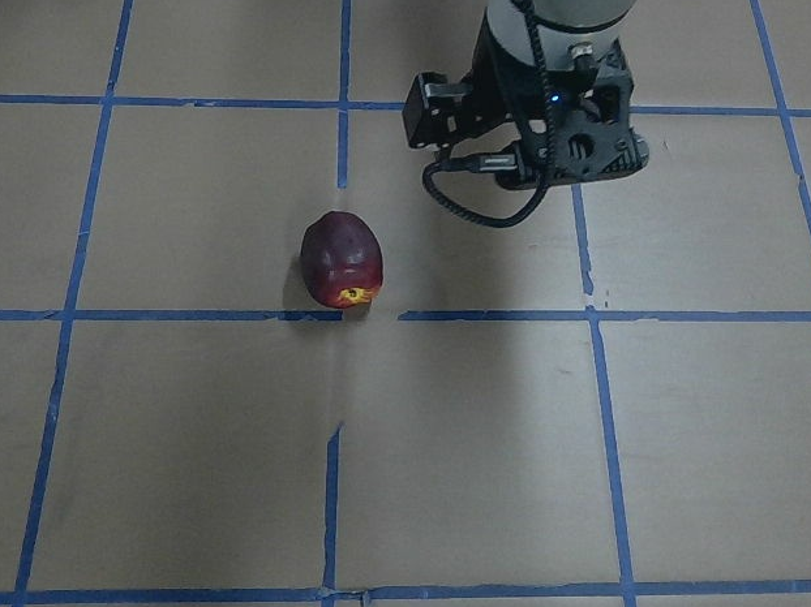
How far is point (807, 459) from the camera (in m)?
0.81
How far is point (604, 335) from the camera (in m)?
0.85
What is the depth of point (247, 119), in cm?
95.6
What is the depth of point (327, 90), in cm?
98.0
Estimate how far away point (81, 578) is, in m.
0.73
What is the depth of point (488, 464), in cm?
79.3
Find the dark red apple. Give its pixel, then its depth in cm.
(340, 254), 80.5 cm
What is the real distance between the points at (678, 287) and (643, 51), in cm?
29.0
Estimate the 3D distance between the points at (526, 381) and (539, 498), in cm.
10.4
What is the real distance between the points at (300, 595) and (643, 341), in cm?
37.9
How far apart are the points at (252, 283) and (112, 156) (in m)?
0.21
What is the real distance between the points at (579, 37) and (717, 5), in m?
0.66
